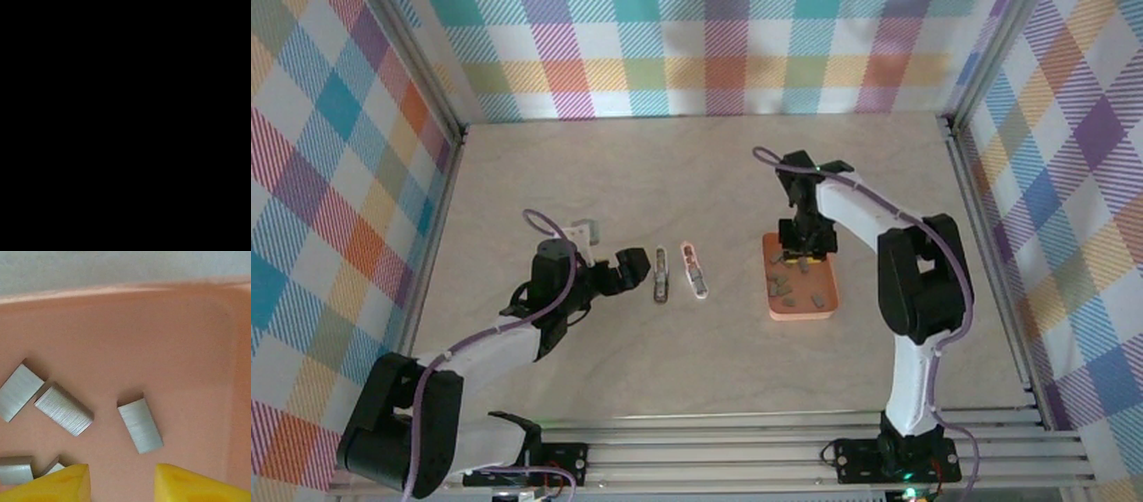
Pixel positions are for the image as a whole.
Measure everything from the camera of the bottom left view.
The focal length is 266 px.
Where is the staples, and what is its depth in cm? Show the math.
Location: (64, 409)
Opposite edges: (43, 393), (87, 427)
Apparent size = sqrt((87 - 43)**2 + (427 - 393)**2) = 56 px
True size ~ 2.4 cm
Distance from the camera = focal length * true size / apparent size = 266 * 2.4 / 56 = 11.4 cm
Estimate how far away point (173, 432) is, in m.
0.123
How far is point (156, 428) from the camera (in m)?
0.119
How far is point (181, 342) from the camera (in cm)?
10.7
